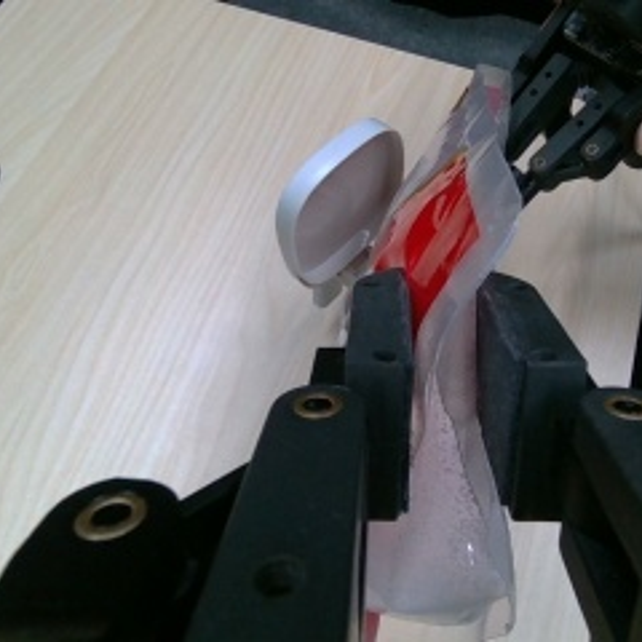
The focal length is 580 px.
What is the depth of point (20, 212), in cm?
42.5
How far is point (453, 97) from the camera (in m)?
0.498
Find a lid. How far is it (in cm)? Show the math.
Location: (333, 209)
Opposite edges: (288, 268), (397, 135)
Apparent span = √((397 - 288)² + (268 - 135)²) = 172 px
Physical span ≈ 7.6 cm
Distance from the camera = focal length · physical span / apparent span = 580 · 7.6 / 172 = 25.6 cm
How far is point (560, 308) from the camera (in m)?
0.419
